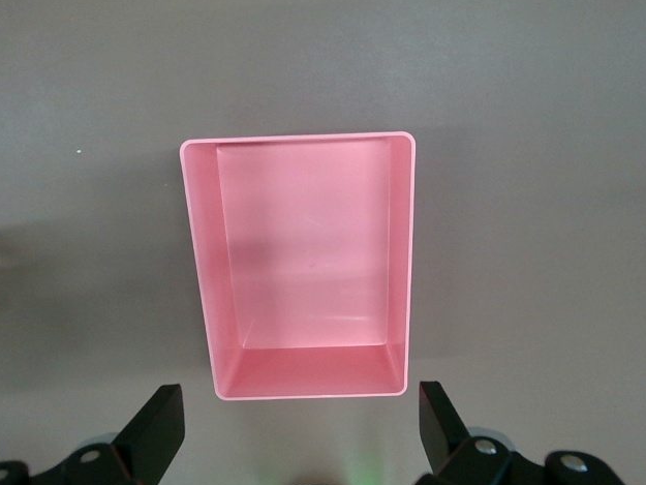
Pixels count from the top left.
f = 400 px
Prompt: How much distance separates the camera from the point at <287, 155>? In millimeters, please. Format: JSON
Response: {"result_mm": 507}

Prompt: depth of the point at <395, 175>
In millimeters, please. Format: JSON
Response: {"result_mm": 485}

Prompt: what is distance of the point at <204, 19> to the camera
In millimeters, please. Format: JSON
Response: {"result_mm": 460}

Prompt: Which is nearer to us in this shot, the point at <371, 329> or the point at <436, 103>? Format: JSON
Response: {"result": "point at <436, 103>"}

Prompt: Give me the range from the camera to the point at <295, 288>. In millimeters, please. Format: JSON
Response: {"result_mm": 566}

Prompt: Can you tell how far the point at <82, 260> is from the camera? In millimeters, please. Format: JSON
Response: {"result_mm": 556}

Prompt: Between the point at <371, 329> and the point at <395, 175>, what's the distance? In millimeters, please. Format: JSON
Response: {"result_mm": 232}

